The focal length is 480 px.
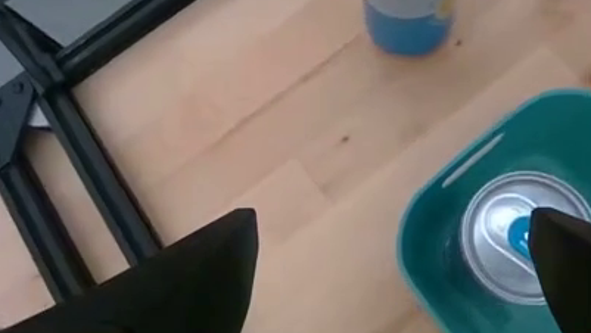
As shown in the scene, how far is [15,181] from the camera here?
0.38m

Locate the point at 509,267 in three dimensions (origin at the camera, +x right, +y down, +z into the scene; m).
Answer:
(0.082, 0.039, 0.176)

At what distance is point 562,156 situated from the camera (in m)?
0.29

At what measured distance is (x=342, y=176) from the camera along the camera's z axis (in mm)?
340

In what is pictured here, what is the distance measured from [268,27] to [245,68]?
39 millimetres

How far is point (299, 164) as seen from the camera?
349mm

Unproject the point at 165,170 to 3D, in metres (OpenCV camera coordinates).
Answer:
(-0.096, 0.002, 0.373)

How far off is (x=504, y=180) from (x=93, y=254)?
297mm

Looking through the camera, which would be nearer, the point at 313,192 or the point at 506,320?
the point at 506,320

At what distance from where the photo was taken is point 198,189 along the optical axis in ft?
1.19

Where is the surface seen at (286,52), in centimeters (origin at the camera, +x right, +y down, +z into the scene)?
(-0.6, -8.9, 37.5)

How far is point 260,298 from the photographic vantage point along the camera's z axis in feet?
1.09

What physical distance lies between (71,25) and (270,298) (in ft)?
4.53

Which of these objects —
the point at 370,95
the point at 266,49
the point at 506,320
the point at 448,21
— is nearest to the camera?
the point at 506,320

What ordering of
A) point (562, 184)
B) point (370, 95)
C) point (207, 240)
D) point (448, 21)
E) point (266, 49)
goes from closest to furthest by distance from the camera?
point (207, 240), point (562, 184), point (448, 21), point (370, 95), point (266, 49)

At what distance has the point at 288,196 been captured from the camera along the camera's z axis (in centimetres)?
34.6

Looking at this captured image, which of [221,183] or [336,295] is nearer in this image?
[336,295]

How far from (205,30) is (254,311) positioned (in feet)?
0.73

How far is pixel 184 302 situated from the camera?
7.6 cm

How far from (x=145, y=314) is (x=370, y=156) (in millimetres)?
284

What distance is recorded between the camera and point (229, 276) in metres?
0.09

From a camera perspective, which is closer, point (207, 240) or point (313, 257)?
point (207, 240)

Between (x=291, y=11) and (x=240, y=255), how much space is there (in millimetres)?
319
